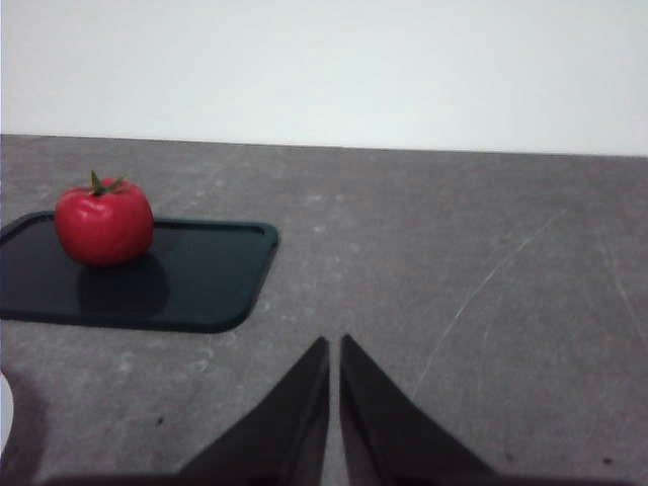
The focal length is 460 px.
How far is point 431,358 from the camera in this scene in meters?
0.312

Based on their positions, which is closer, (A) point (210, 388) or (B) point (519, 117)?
(A) point (210, 388)

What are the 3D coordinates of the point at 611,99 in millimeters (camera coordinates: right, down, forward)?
(394, -201, 647)

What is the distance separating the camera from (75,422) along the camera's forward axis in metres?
0.265

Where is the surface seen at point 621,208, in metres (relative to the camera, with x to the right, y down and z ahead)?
(0.330, -0.038, 0.524)

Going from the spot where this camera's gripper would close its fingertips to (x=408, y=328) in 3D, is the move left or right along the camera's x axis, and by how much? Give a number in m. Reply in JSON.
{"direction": "right", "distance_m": 0.056}

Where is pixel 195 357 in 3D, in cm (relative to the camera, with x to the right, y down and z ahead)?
(-9.2, 7.9, 31.1)

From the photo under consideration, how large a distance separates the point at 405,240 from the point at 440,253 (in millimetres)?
40

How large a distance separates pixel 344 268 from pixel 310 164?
268 millimetres

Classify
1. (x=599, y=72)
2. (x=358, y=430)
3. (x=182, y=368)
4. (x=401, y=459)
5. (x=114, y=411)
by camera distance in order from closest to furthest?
(x=401, y=459) < (x=358, y=430) < (x=114, y=411) < (x=182, y=368) < (x=599, y=72)

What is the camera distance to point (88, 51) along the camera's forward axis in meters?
0.674

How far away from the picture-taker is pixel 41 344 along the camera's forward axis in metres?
0.320

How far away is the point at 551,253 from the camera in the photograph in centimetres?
43.4

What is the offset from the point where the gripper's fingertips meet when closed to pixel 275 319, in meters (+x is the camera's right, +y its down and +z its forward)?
(-0.044, 0.030, 0.224)

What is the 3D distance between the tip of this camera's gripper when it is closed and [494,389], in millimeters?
205

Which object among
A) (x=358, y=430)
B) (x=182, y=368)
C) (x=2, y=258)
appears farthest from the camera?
(x=2, y=258)

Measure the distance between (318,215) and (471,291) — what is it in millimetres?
191

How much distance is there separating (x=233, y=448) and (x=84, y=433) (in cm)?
23.5

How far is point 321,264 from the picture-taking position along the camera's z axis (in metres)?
0.414

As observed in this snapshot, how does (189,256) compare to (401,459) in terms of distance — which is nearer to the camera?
(401,459)

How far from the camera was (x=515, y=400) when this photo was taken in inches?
11.11

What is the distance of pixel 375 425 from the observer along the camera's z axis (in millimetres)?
79

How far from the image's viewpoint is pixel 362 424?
8.4cm

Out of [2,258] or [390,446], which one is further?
[2,258]

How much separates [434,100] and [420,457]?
65.7 centimetres

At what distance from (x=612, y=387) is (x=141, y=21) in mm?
701

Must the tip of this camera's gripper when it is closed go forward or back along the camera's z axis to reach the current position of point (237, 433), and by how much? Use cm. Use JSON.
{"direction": "back", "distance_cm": 4.6}
